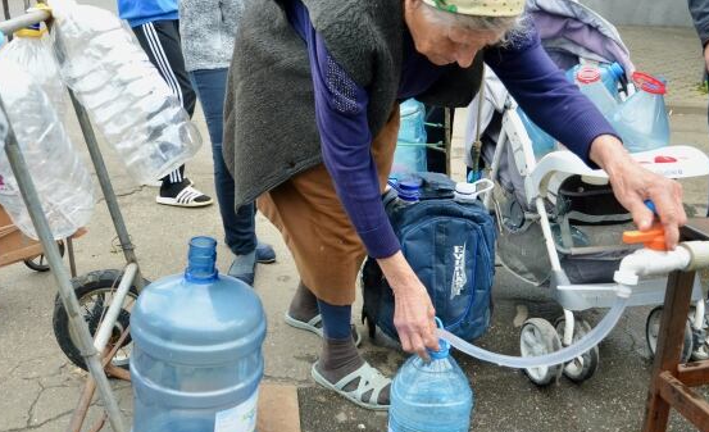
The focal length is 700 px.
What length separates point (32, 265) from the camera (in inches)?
129

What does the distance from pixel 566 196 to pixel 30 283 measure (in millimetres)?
2414

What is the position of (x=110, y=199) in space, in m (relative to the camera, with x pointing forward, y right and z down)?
(2.12, -0.75, -0.05)

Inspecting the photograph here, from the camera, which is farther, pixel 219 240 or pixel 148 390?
pixel 219 240

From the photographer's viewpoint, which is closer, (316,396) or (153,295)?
(153,295)

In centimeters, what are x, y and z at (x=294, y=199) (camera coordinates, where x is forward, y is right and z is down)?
(230, -20, -5)

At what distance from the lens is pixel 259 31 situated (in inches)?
82.7

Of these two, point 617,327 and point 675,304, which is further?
point 617,327

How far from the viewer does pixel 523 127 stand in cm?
290

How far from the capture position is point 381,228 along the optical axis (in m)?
1.78

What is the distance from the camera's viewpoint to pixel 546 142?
3.13 metres

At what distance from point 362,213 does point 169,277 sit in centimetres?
74

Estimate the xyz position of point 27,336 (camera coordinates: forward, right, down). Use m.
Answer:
(2.82, -1.35, 0.50)

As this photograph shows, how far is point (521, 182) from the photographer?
3.01 meters

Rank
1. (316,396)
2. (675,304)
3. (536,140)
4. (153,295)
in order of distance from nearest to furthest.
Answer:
(675,304)
(153,295)
(316,396)
(536,140)

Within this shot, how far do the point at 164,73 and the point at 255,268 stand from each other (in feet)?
4.05

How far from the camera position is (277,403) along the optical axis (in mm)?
2515

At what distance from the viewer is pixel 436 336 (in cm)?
182

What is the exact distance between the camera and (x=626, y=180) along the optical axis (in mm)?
1808

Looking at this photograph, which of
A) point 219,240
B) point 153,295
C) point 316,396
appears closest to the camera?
point 153,295

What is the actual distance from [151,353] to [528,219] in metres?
1.69

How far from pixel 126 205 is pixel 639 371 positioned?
289 centimetres

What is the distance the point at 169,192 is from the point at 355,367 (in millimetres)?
2107
